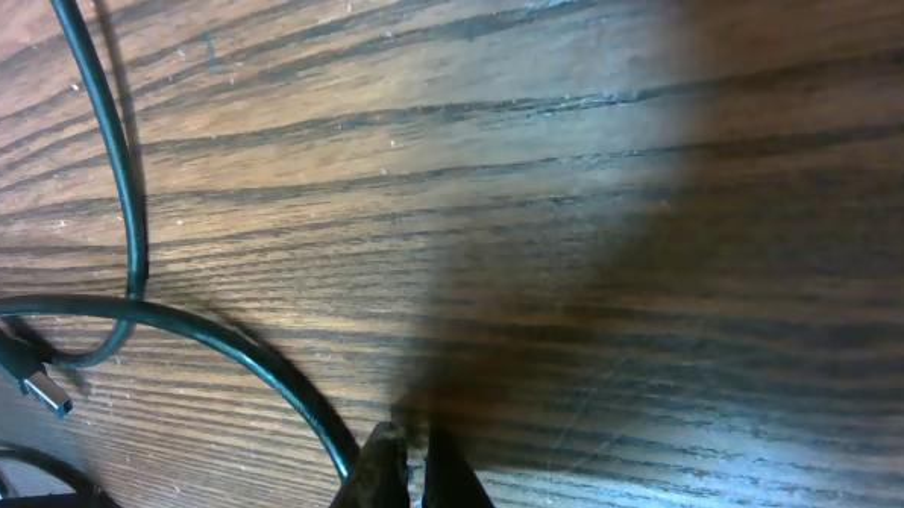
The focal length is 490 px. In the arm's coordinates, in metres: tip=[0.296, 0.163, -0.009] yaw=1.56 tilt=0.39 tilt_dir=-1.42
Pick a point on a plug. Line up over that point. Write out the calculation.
Plug: pixel (0, 349)
Where the gripper would land: (428, 440)
Error right in the image ≈ -0.139 m
Error up in the image ≈ -0.016 m (as if seen from straight overhead; perspective puts the point's pixel above the landing spot)
Image right, in the arm's axes = (cos(yaw), sin(yaw)) = (cos(1.56), sin(1.56)) = (0.011, 1.000)
Image up, in the arm's axes = (-sin(yaw), cos(yaw)) = (-1.000, 0.011)
Move = error right · image right + error up · image up = -0.139 · (0.011, 1.000) + (-0.016) · (-1.000, 0.011) = (0.014, -0.139) m
New position = tip + move = (0.296, 0.163) + (0.014, -0.139) = (0.310, 0.024) m
Length of the move = √(0.014² + (-0.139)²) = 0.140 m
Already lined up (within 0.02 m)? 0.140 ≥ 0.02, so no
